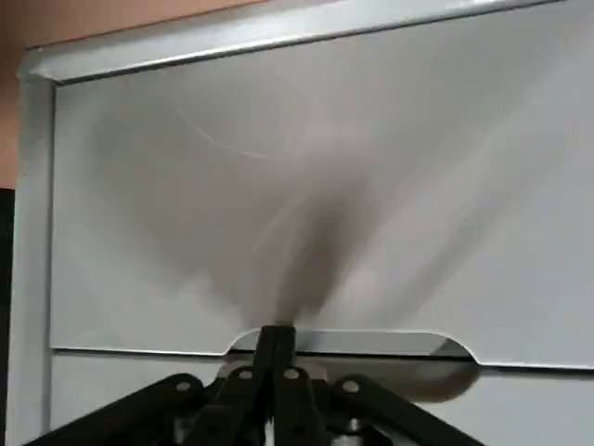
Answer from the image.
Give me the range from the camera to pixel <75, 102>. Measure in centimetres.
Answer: About 19.9 centimetres.
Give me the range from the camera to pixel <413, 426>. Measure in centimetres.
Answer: About 8.5 centimetres.
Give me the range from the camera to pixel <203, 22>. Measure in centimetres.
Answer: About 17.2 centimetres.
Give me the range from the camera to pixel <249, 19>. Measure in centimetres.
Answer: About 16.6 centimetres.
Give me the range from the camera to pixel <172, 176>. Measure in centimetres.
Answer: About 18.1 centimetres.
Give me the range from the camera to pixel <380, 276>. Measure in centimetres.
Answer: About 15.3 centimetres.
